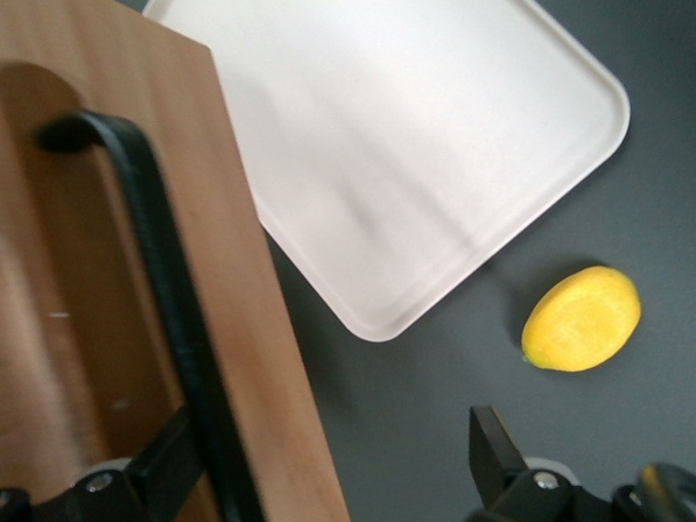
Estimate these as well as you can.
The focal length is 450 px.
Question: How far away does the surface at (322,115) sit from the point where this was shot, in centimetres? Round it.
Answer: 38 centimetres.

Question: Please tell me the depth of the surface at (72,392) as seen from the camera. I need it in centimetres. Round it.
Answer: 14 centimetres.

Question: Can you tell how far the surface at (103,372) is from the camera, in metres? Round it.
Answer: 0.15 metres.

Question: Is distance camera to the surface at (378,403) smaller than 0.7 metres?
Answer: Yes.

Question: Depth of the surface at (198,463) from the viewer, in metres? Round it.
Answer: 0.14 metres.

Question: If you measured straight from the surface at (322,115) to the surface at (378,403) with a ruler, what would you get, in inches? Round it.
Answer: 10 inches.

